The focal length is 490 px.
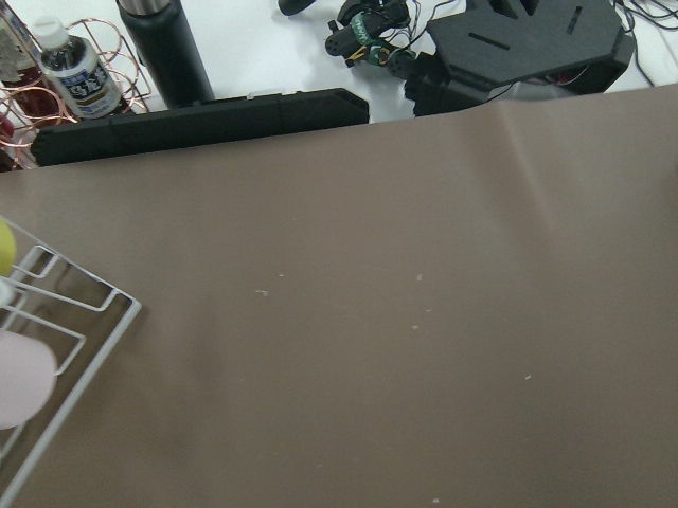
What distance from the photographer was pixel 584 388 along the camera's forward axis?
482 mm

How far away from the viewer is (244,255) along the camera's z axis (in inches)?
20.88

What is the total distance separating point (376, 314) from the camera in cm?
50.7

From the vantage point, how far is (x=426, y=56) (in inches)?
25.37

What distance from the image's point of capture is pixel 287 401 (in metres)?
0.475

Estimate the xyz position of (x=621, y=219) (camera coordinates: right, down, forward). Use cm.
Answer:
(31.4, -4.2, 54.8)

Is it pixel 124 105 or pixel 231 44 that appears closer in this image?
pixel 124 105

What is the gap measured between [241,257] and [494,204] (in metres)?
0.287

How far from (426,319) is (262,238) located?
0.195 metres

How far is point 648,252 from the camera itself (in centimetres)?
53.4

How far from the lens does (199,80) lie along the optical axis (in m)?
0.667

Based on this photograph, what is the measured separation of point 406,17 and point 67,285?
1.784ft

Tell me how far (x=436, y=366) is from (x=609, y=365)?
0.173 metres

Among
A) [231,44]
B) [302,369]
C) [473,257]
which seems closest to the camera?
[302,369]

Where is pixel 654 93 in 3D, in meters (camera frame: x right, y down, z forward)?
(0.393, -0.204, 0.612)

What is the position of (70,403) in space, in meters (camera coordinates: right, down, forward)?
(-0.257, 0.141, 0.470)

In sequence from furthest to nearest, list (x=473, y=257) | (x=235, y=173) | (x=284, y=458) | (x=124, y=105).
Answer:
(x=124, y=105) → (x=235, y=173) → (x=473, y=257) → (x=284, y=458)

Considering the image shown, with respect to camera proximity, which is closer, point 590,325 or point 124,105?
point 590,325

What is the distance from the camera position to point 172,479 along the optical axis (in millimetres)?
450

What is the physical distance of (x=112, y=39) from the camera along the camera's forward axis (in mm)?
740

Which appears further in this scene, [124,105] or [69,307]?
[124,105]

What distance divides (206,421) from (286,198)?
0.249 meters

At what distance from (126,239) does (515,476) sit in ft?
1.505
